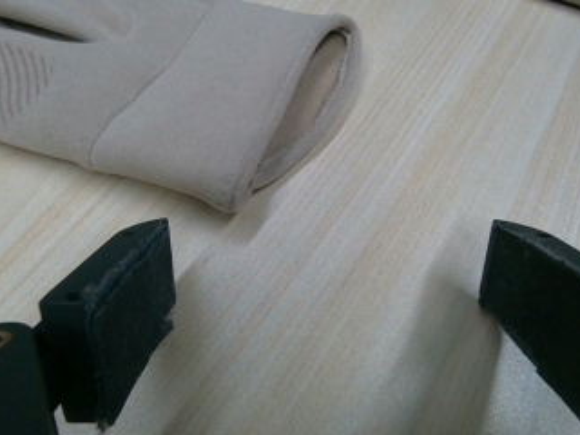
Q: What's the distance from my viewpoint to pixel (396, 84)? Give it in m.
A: 0.140 m
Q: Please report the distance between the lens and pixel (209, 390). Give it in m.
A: 0.094 m
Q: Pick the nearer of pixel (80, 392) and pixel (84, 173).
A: pixel (80, 392)
